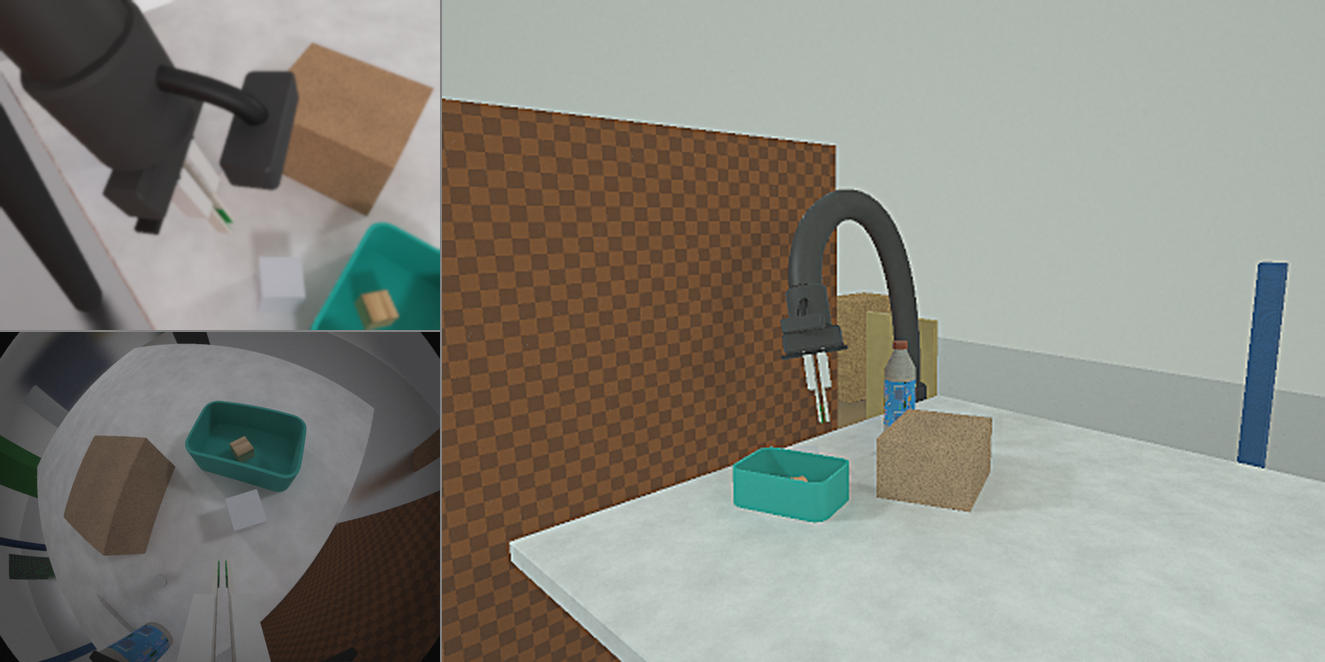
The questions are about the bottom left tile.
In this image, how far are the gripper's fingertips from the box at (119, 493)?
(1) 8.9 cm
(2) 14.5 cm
2

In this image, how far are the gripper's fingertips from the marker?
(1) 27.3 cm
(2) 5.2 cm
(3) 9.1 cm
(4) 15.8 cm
1

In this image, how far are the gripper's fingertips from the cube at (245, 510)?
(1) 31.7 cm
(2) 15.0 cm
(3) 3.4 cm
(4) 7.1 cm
4

